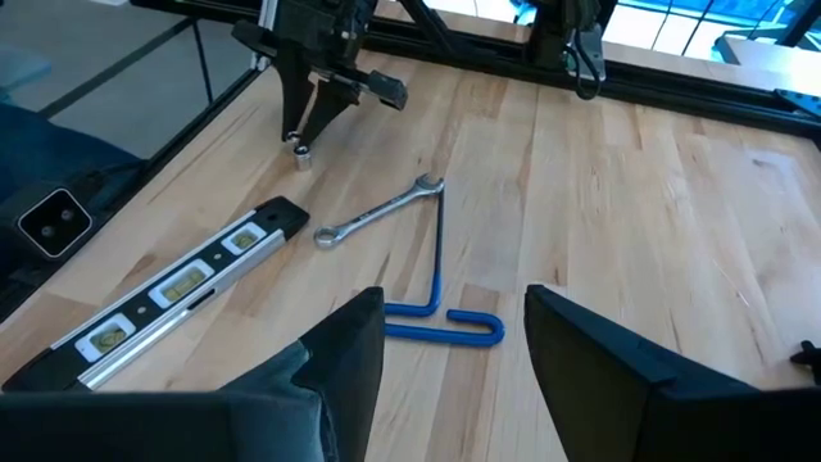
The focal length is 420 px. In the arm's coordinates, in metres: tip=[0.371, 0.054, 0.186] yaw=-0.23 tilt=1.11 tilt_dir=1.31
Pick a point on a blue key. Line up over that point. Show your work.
Blue key: pixel (449, 336)
Where the gripper would land: below the image
Offset right in the image: about 0.027 m
Offset up in the image: about 0.096 m
Image right, in the arm's axes = (cos(yaw), sin(yaw)) = (cos(-0.23), sin(-0.23)) = (0.974, -0.228)
Image up, in the arm's axes = (-sin(yaw), cos(yaw)) = (0.228, 0.974)
Move = offset right * image right + offset up * image up = 0.027 * (0.974, -0.228) + 0.096 * (0.228, 0.974) = (0.048, 0.087) m
Goal = tip + move = (0.371, 0.054) + (0.048, 0.087) = (0.419, 0.141) m
Length of the move = sqrt(0.048^2 + 0.087^2) = 0.099 m
Lined up to begin with (within 0.02 m)? 0.099 >= 0.02, so no
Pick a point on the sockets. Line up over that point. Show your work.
Sockets: pixel (304, 155)
Where the gripper would land: below the image
Offset right in the image: about -0.114 m
Offset up in the image: about 0.282 m
Image right, in the arm's axes = (cos(yaw), sin(yaw)) = (cos(-0.23), sin(-0.23)) = (0.974, -0.228)
Image up, in the arm's axes = (-sin(yaw), cos(yaw)) = (0.228, 0.974)
Move = offset right * image right + offset up * image up = -0.114 * (0.974, -0.228) + 0.282 * (0.228, 0.974) = (-0.047, 0.301) m
Goal = tip + move = (0.371, 0.054) + (-0.047, 0.301) = (0.324, 0.355) m
Length of the move = sqrt((-0.047)^2 + 0.301^2) = 0.305 m
Lined up to begin with (within 0.02 m)? 0.305 >= 0.02, so no
